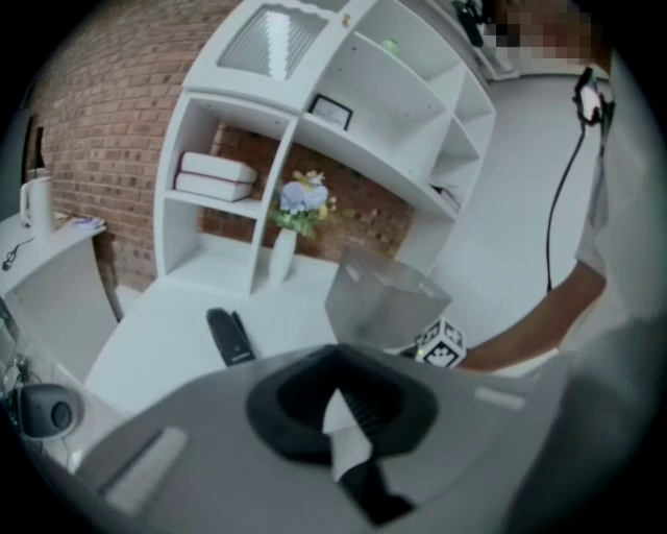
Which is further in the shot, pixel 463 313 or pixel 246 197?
pixel 463 313

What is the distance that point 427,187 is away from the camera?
1.467ft

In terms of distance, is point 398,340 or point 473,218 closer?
point 398,340

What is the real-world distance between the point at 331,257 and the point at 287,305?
0.400 meters

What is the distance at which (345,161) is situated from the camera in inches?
20.18

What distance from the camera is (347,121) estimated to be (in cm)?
45.5

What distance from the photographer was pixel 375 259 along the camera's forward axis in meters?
0.571

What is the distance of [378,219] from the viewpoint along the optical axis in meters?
0.795

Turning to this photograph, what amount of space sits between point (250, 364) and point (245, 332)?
1.120 feet

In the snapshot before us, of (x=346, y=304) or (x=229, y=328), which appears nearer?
(x=229, y=328)

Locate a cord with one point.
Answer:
(11, 253)

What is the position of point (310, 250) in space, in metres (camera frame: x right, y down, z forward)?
(-0.126, -0.085, 0.767)

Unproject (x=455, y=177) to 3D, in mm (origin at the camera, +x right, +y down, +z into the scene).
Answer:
(556, -417, 561)

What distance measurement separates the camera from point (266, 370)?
63 mm

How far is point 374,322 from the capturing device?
0.363 meters

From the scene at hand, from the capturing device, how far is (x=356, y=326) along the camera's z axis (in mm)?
368

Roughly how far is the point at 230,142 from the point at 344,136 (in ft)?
1.538

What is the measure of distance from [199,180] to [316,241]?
1.743 feet
